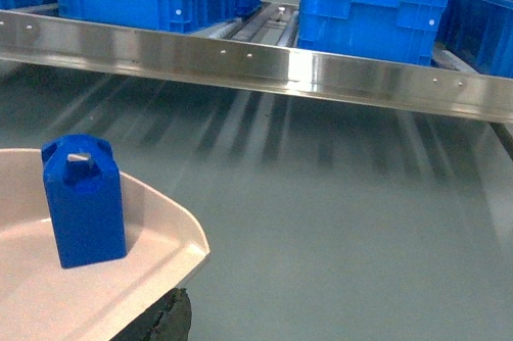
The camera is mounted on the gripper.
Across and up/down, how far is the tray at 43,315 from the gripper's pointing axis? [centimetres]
18.4cm to the left / 12.6cm down
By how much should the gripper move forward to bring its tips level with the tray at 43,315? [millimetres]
120mm
